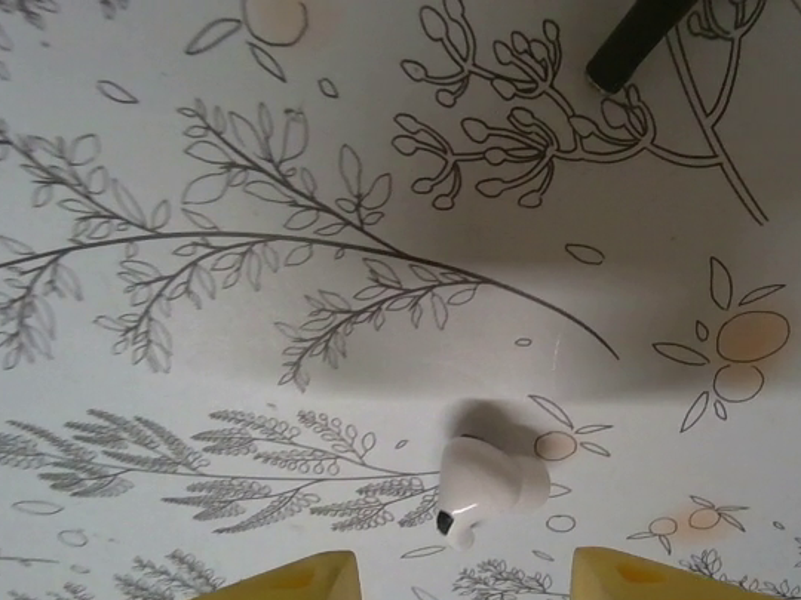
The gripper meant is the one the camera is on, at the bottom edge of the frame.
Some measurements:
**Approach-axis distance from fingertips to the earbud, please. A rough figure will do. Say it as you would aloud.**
two centimetres

